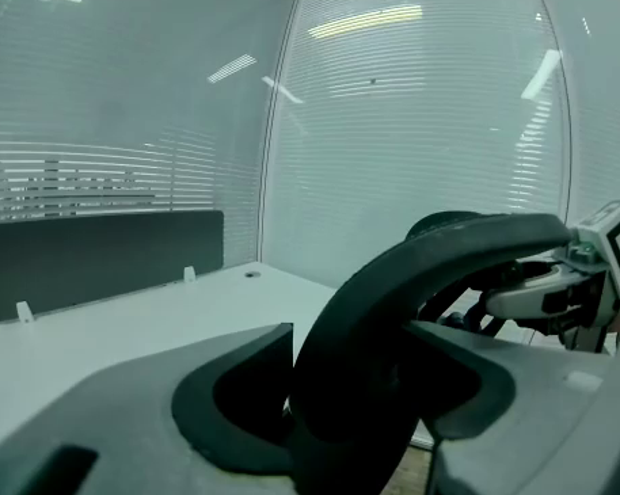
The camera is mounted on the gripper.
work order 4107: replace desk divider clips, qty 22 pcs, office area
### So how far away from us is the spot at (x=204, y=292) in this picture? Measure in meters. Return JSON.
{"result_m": 0.670}

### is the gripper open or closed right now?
open, around a dark curved piece

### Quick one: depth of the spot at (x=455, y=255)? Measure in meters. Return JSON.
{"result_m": 0.059}

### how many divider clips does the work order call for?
it calls for 22 pcs.

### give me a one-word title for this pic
workspace

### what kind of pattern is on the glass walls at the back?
they're covered in thin horizontal stripes.

